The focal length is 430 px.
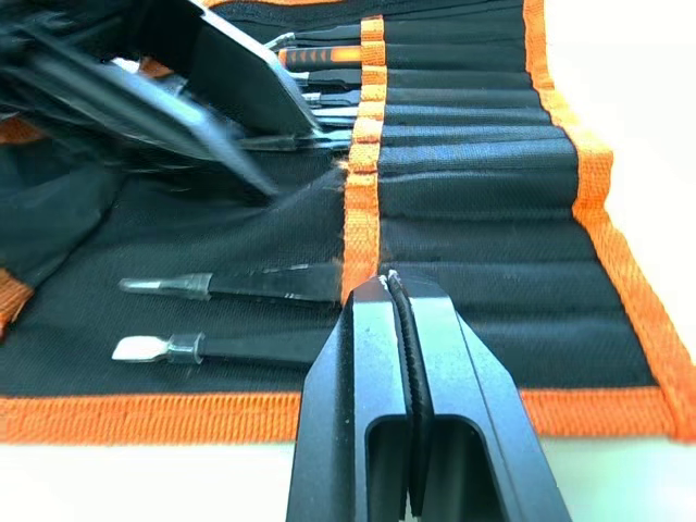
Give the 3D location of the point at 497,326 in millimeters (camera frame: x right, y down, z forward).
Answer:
(39, 18, 109)

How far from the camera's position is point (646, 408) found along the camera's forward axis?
9.5cm

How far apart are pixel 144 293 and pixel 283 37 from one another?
0.144 metres

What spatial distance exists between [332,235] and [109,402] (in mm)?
72

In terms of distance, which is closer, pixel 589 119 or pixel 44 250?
pixel 44 250

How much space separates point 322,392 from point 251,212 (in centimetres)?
8.1

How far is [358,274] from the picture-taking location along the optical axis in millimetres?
118

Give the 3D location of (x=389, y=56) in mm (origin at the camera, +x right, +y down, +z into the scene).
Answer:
(19, -89, 187)

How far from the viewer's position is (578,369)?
0.100m

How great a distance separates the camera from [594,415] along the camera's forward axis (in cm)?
9.5

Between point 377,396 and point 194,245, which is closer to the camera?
point 377,396

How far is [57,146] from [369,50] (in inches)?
5.16

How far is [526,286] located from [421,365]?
0.198 feet

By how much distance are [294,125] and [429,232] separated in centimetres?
6.7

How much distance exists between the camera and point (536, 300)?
0.111 m

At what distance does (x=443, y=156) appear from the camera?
0.135 metres

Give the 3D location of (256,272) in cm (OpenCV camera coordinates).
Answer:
(-2.5, 0.4, 12.1)

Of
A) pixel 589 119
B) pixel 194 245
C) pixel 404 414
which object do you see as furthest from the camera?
pixel 589 119

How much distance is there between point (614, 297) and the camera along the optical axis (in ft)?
0.365

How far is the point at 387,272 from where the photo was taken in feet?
0.389

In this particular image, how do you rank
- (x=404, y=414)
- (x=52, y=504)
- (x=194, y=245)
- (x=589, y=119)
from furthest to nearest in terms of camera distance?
1. (x=589, y=119)
2. (x=194, y=245)
3. (x=52, y=504)
4. (x=404, y=414)

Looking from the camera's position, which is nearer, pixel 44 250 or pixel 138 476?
pixel 138 476

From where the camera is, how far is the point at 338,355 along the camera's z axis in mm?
71
